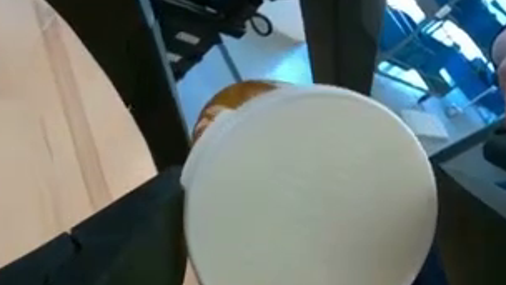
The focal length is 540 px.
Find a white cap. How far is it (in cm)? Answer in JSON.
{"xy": [308, 207], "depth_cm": 9.2}
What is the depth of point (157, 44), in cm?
13.2
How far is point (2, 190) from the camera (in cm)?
40.5
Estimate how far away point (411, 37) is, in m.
3.550
